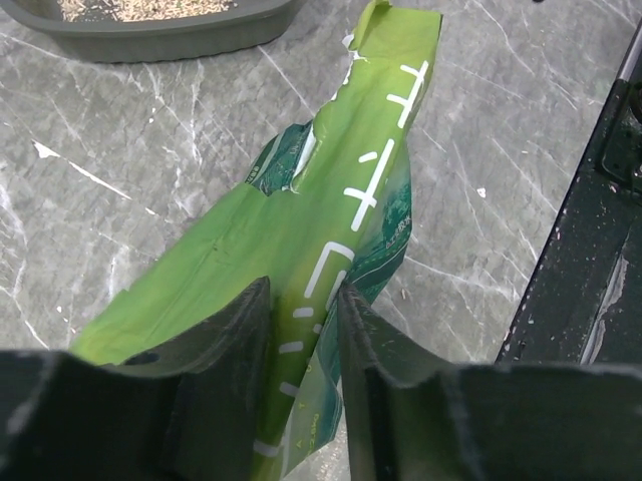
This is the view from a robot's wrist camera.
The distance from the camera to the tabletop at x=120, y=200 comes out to 32.7 centimetres.
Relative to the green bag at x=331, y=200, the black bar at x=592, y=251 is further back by 20.8 centimetres.
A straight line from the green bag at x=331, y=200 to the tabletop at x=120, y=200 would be 24.7 centimetres long.
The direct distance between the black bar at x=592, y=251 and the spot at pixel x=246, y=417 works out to 36.8 centimetres.
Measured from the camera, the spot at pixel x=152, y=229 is 32.3 centimetres away.
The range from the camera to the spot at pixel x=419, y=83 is 16.6 centimetres.
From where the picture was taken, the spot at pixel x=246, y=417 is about 11.1 centimetres away.
